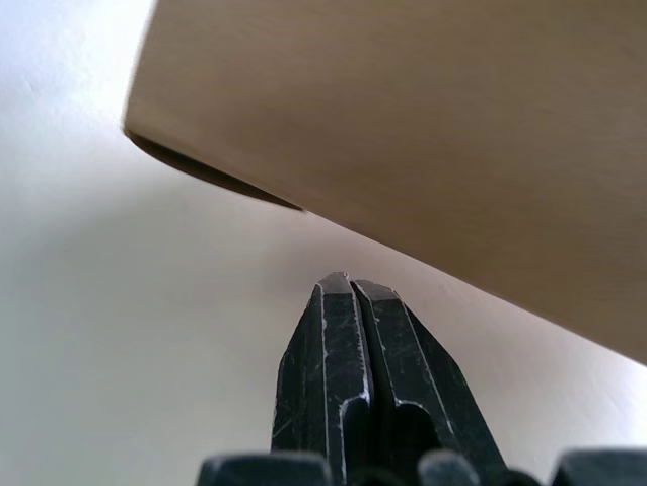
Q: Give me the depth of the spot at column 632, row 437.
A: About 12.9 cm.
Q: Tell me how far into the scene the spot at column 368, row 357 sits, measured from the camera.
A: About 6.4 cm.
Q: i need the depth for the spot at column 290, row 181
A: About 8.9 cm.
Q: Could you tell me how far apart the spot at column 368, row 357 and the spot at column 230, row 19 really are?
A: About 6.5 cm.
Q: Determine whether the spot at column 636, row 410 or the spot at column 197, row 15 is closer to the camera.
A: The spot at column 197, row 15.
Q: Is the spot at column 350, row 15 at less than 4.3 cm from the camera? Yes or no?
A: No.
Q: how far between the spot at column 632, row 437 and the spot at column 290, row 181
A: About 13.8 cm.
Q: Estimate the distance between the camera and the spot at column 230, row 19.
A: About 7.3 cm.
